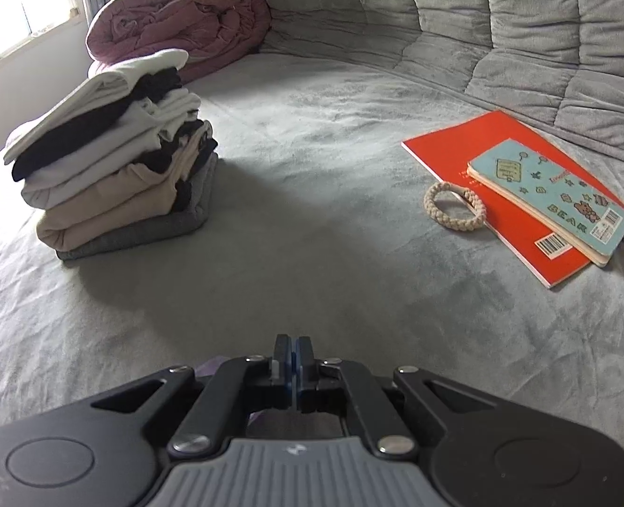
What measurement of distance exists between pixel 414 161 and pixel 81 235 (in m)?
0.36

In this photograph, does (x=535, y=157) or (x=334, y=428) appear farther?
(x=535, y=157)

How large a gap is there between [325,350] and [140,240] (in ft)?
0.74

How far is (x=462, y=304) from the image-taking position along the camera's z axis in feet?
0.73

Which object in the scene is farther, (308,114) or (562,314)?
(308,114)

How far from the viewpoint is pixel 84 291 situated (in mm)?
294

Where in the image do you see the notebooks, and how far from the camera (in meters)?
(526, 191), 0.272 meters

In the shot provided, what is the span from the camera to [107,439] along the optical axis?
0.166 ft

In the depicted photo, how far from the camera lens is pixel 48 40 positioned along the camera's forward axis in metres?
1.49

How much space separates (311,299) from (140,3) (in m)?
0.90

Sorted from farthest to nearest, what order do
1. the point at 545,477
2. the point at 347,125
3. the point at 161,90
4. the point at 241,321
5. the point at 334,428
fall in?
the point at 347,125 → the point at 161,90 → the point at 241,321 → the point at 334,428 → the point at 545,477

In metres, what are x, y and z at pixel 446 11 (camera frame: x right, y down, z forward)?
(0.216, -0.378, 0.421)

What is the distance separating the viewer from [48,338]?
0.828ft

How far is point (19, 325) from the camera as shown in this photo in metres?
0.27

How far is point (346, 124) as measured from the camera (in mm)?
432

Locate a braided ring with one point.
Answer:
(454, 206)

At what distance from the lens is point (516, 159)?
306 millimetres

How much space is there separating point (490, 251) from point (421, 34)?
436mm

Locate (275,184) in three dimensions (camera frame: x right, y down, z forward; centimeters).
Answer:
(-3.8, -7.2, 36.0)
